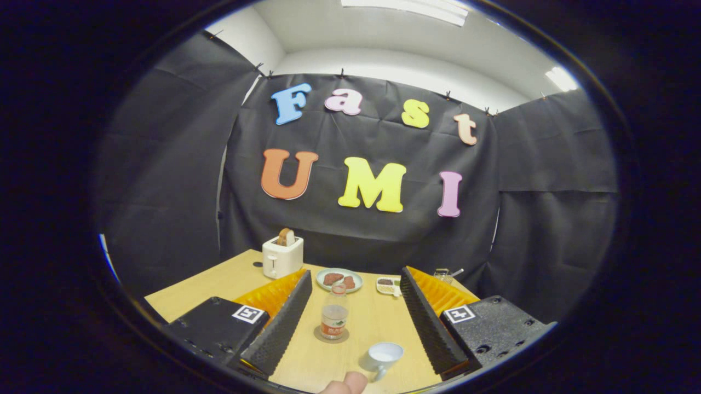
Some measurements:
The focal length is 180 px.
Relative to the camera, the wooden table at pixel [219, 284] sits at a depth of 42.2cm.
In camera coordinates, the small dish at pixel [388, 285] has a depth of 67.3cm.
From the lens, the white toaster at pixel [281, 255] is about 59.5cm away.
